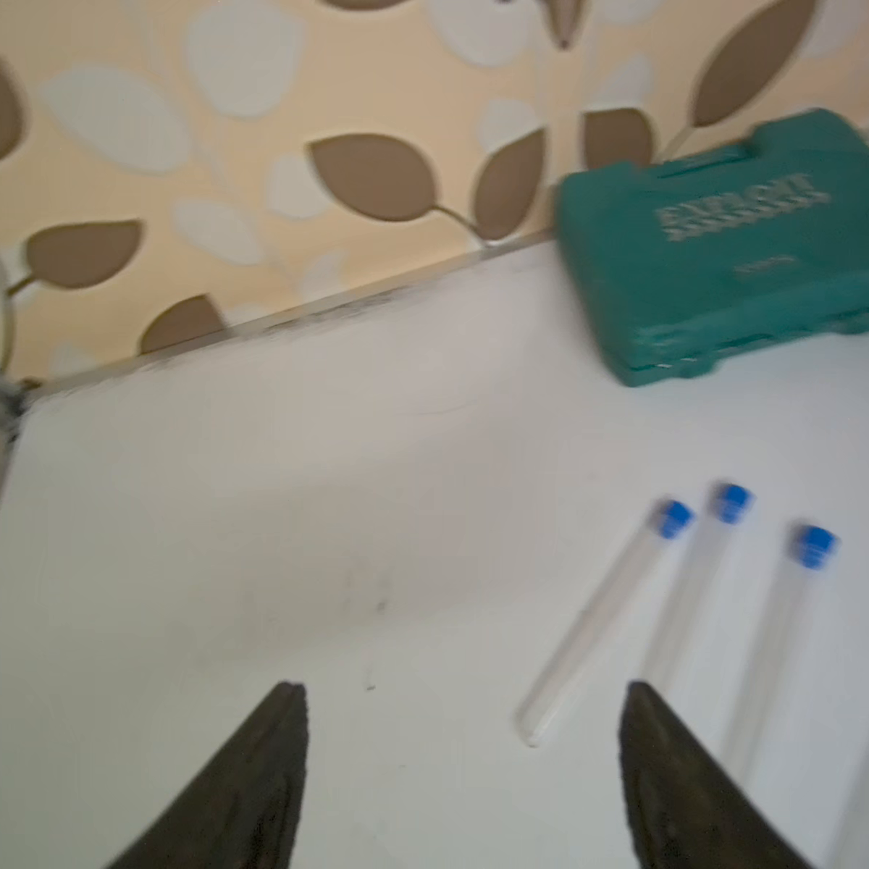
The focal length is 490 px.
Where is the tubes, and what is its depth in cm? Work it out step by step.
Pixel: (590, 624)
Endpoints: (519, 734), (680, 501)
Apparent span = sqrt((680 - 519)^2 + (734 - 501)^2) = 283 px
Actual span: about 16.1 cm
Depth = focal length * actual span / apparent span = 490 * 16.1 / 283 = 27.9 cm
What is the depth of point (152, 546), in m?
0.365
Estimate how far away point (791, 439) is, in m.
0.327
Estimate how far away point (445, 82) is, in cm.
37.2
